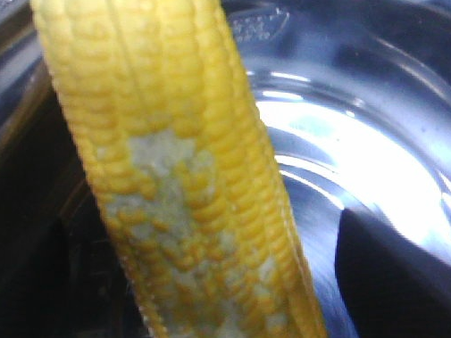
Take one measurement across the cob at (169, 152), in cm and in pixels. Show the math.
Real size: about 4.0 cm
Edge pixels: (87, 181), (260, 121)
Size in pixels = sqrt((260 - 87)^2 + (181 - 121)^2) = 183 px
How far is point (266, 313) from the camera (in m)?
0.099
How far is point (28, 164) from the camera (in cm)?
12.8
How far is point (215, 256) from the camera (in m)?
0.094
